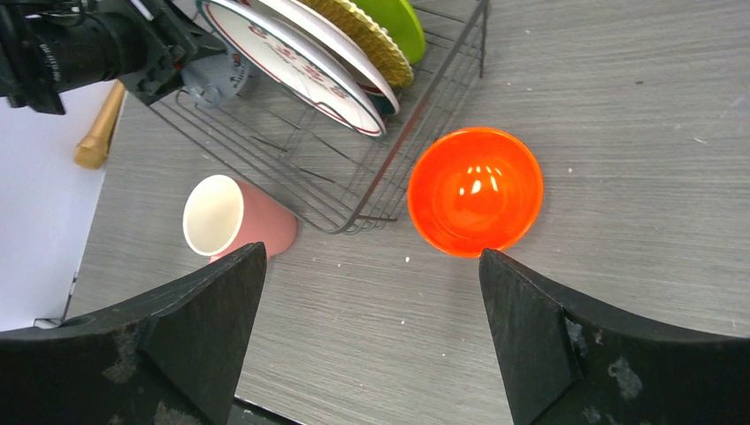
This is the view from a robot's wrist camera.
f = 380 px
Work out which of the dish rack located at <334, 173> and the orange-red bowl located at <475, 190> is closer to the camera. Use a full sentence.
In the depth comparison of the dish rack located at <334, 173> and the orange-red bowl located at <475, 190>, the closer one is the orange-red bowl.
What's the orange-red bowl located at <475, 190>'s width? Use a full sentence.
The real width of the orange-red bowl located at <475, 190> is roughly 11.1 centimeters.
Find the real distance, not the image one, between the dish rack located at <334, 173> and the orange-red bowl located at <475, 190>. Use a full sentence.
Measured in 3D, the distance from the dish rack located at <334, 173> to the orange-red bowl located at <475, 190> is 17.9 centimeters.
